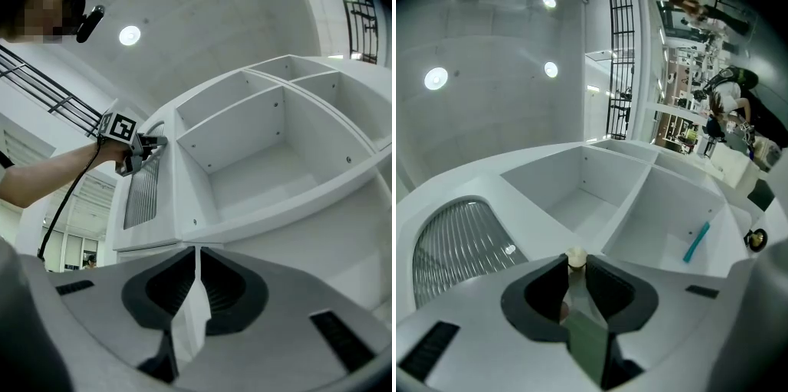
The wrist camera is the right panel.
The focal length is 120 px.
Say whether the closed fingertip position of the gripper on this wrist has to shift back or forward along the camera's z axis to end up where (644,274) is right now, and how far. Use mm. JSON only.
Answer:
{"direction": "back", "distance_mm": 46}

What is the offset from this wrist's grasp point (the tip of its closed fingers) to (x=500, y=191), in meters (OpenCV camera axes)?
(-0.183, -0.065, 0.088)

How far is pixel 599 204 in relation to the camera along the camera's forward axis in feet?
1.92

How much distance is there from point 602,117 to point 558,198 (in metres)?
5.87

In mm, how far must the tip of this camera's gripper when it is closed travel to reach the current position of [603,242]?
54

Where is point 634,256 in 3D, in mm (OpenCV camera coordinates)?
(157, 215, 385)

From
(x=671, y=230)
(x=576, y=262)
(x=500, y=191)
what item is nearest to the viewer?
(x=576, y=262)

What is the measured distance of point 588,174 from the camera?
598 millimetres

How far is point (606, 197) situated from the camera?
60.6 centimetres

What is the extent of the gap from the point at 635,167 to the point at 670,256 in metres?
0.38

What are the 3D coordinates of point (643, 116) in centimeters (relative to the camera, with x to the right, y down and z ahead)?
(200.9, -295.2, 375.5)

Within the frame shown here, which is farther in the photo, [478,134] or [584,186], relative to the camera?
[478,134]

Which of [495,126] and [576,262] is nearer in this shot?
[576,262]

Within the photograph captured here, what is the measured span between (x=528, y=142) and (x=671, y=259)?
4.97 meters

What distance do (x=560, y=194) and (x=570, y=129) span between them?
5.14 metres

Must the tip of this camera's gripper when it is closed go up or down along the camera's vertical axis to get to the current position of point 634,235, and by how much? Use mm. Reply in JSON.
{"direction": "down", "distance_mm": 106}

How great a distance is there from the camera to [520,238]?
0.13 meters

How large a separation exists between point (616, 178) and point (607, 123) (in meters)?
5.63

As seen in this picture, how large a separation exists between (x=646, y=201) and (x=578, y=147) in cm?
39.1

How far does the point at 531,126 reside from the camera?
359.4 centimetres

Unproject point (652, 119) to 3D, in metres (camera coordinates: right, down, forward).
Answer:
(2.727, -3.359, 4.367)

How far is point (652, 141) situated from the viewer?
5330mm

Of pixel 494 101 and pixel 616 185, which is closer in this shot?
pixel 616 185

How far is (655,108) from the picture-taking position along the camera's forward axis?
3382mm

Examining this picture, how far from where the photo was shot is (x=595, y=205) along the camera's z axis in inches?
22.78

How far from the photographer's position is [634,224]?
499 millimetres

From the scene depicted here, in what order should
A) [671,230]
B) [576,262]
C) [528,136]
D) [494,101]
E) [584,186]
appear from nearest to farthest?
[576,262] < [671,230] < [584,186] < [494,101] < [528,136]
